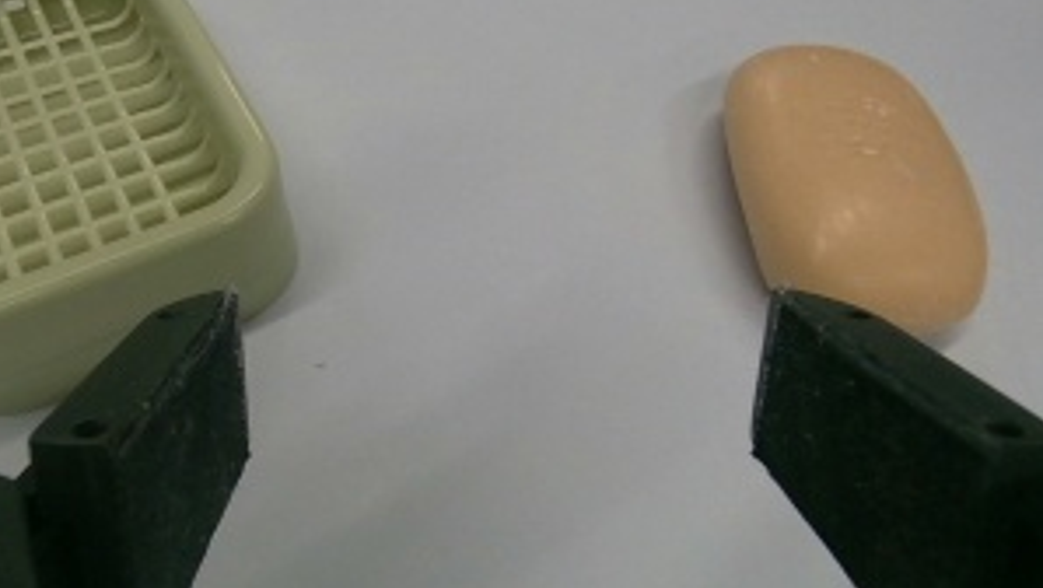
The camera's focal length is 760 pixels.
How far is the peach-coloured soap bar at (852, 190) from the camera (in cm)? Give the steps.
Physical span: about 5.4 cm
Endpoints: (745, 221), (958, 160)
Apparent span = sqrt((958 - 745)^2 + (221 - 160)^2) = 222 px
Depth = focal length * physical span / apparent span = 760 * 5.4 / 222 = 18.5 cm
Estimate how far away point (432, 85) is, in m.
0.224
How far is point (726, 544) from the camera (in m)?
0.152
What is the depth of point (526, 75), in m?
0.229
